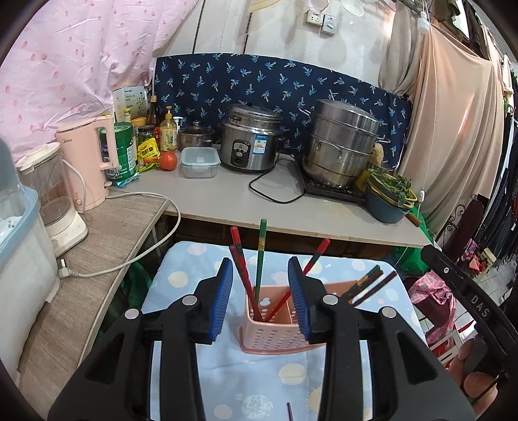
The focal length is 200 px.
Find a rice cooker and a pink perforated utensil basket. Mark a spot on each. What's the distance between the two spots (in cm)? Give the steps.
Rice cooker: at (251, 138), depth ≈ 71.5 cm
Pink perforated utensil basket: at (277, 336), depth ≈ 24.6 cm
Offset across the image ≈ 45.9 cm
Depth offset = 71.5 − 24.6 = 46.9 cm
Straight-line distance = √(offset across the image² + depth offset²) = √(45.9² + 46.9²) = 65.6 cm
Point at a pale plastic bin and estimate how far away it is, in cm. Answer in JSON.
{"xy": [198, 163], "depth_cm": 67.7}
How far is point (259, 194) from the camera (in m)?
0.69
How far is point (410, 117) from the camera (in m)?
0.81
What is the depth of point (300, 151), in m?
1.08
